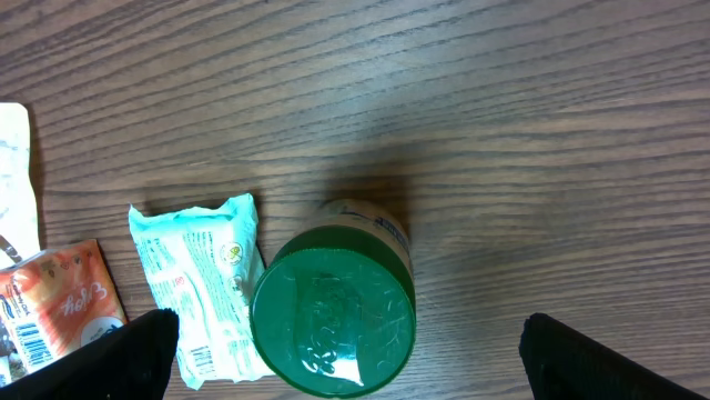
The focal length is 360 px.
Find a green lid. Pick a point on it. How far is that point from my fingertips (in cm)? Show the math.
Where the fingertips would meet: at (351, 330), depth: about 9.5 cm
Green lid: at (334, 322), depth: about 13.3 cm
Forward = object depth - fingertip depth = 13.3 - 9.5 = 3.8 cm
Right of the fingertips: about -0.6 cm
Down from the fingertips: about 1.1 cm
Distance = sqrt(forward^2 + right^2 + down^2) = sqrt(3.8^2 + (-0.6)^2 + 1.1^2) = 4.0 cm
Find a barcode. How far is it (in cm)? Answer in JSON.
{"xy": [201, 353], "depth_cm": 22.6}
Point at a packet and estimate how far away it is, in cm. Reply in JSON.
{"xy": [195, 242], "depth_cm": 19.8}
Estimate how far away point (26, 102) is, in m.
0.222
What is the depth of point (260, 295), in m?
0.137
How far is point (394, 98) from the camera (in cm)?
19.7
